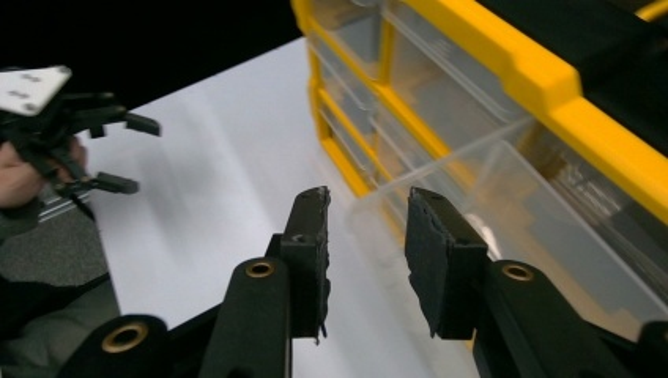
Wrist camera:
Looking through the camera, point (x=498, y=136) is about 6 in away.
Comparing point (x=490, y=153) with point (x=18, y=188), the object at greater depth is point (x=18, y=188).
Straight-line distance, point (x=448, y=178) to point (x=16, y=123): 16 in.
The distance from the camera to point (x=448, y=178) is 6 in.
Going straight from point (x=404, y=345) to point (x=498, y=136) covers 12 in.
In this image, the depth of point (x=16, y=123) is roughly 13 in.
